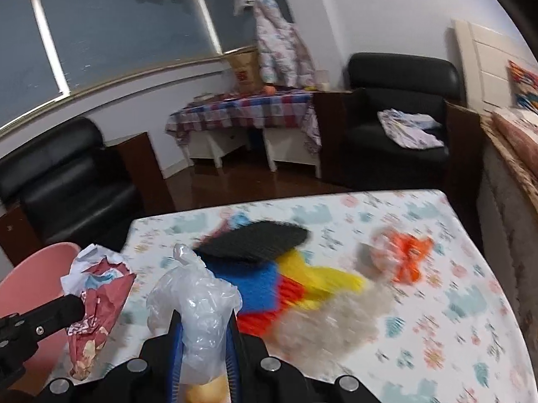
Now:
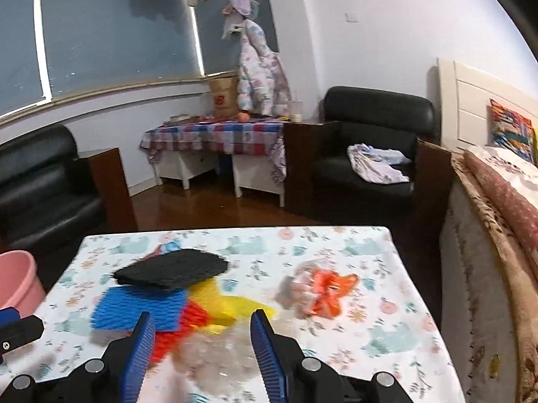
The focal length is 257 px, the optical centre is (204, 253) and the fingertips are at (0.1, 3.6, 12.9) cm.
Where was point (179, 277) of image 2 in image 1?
[264, 251]
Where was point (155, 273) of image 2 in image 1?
[237, 248]
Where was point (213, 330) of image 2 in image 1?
[308, 305]
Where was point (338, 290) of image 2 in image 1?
[418, 254]
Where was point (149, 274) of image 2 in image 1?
[231, 249]
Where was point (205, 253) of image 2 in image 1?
[282, 224]
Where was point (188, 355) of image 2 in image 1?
[285, 335]
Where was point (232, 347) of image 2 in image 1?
[333, 321]
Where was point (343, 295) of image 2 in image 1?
[420, 260]
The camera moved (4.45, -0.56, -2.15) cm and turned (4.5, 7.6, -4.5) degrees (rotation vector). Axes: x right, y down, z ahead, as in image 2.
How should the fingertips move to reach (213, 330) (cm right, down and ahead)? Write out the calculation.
In image 1: (308, 305)
Lens distortion: too large to triangulate
Estimated depth ≈ 21.2 cm
Right of the camera ≈ 0.7 cm
Down from the camera ≈ 6.6 cm
Offset = (right, down, depth) - fingertips = (0.7, 6.6, 21.2) - (0.1, 3.6, 12.9) = (0.6, 3.0, 8.3) cm
Would the fingertips close on that exact spot? no
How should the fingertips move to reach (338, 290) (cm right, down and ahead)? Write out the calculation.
In image 1: (418, 254)
Lens distortion: too large to triangulate
Estimated depth ≈ 22.9 cm
Right of the camera ≈ 13.4 cm
Down from the camera ≈ 3.7 cm
Offset = (right, down, depth) - fingertips = (13.4, 3.7, 22.9) - (0.1, 3.6, 12.9) = (13.3, 0.1, 10.0) cm
Would the fingertips close on that exact spot? no
